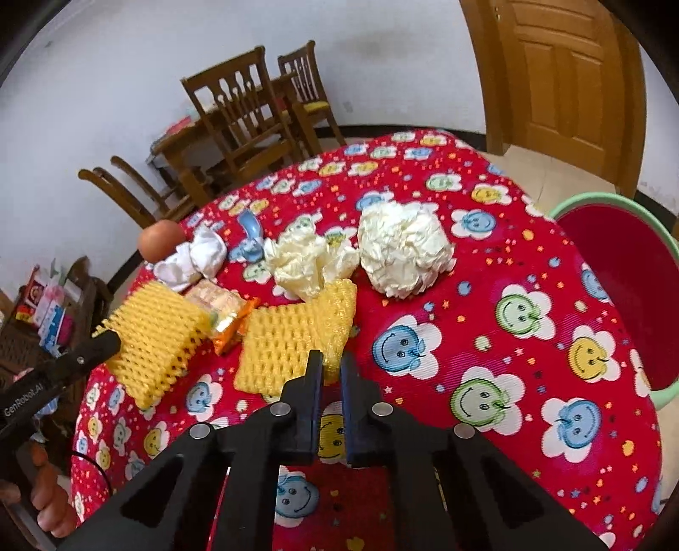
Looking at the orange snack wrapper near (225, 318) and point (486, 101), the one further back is point (486, 101).
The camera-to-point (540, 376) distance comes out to 97 mm.
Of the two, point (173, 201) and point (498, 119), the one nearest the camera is point (498, 119).
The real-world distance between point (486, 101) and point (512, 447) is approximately 1619 mm.
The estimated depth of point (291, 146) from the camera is 1181 mm.
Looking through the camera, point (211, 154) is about 1749 mm away.
